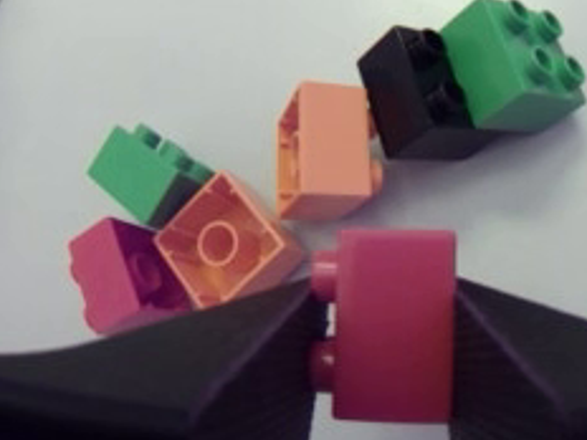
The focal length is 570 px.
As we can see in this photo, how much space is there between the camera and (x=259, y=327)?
0.072 m

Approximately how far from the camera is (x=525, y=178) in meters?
0.158

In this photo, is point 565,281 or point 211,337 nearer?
point 211,337

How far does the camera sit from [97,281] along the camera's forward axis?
0.167m

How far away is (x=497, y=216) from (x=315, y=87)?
0.064 meters

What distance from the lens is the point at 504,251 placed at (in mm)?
157

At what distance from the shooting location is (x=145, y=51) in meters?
0.220

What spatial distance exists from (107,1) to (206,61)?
70 mm

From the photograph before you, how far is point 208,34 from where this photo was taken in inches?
8.27

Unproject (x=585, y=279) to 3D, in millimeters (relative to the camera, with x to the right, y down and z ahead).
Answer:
(81, 19, 147)

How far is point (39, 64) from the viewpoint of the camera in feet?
0.801

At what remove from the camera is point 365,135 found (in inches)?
5.93

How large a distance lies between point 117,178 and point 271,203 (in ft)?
0.164

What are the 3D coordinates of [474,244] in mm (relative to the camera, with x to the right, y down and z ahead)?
(52, 8, 160)

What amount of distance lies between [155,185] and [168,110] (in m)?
0.054

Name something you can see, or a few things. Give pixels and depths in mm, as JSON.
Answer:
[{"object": "pale orange brick", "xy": [327, 147], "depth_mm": 148}, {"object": "translucent orange brick", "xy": [226, 238], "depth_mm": 171}, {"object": "black brick", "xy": [408, 87], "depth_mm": 141}, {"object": "dark red duplo brick", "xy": [401, 287], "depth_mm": 91}, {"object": "green brick", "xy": [142, 168], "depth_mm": 169}, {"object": "magenta brick", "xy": [120, 271], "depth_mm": 165}]

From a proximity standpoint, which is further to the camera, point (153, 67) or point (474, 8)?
point (153, 67)

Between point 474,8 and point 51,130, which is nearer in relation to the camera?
point 474,8
